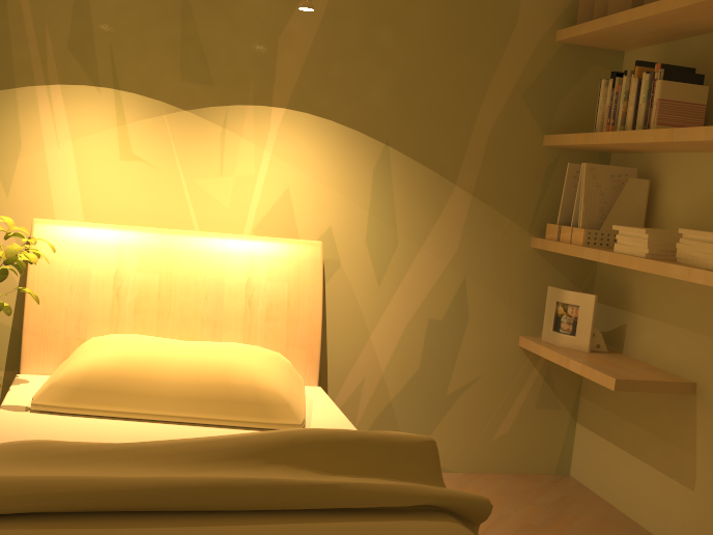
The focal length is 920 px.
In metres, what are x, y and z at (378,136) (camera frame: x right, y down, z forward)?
(0.08, -0.49, 3.46)

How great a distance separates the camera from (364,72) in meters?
3.42

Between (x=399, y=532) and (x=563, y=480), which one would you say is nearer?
(x=399, y=532)

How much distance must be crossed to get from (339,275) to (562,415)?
112cm

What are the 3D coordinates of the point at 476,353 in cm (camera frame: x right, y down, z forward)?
(48, 34, 366)

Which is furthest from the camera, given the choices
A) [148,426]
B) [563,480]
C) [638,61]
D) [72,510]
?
[563,480]

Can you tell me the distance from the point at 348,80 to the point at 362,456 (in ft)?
5.43

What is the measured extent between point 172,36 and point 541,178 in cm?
150

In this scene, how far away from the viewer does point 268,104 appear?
3349 mm

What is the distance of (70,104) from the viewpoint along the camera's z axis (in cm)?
318

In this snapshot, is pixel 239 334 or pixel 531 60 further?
pixel 531 60

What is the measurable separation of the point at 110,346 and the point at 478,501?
1344mm

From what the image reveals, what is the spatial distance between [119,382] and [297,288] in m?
0.85

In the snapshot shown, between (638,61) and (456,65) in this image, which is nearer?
(638,61)

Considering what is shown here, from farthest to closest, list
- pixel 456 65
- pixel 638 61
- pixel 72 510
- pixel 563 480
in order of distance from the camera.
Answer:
pixel 563 480 > pixel 456 65 > pixel 638 61 > pixel 72 510

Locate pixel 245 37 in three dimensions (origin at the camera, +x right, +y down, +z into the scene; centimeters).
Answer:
(-40, -82, 330)

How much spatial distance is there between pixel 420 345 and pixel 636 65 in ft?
4.25

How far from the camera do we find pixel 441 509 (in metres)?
2.06

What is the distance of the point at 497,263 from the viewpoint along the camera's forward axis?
3637 mm

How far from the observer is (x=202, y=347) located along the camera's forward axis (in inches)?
114

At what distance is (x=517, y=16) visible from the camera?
3.54 metres

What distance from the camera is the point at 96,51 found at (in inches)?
125

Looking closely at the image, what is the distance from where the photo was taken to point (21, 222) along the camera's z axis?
3.19 m
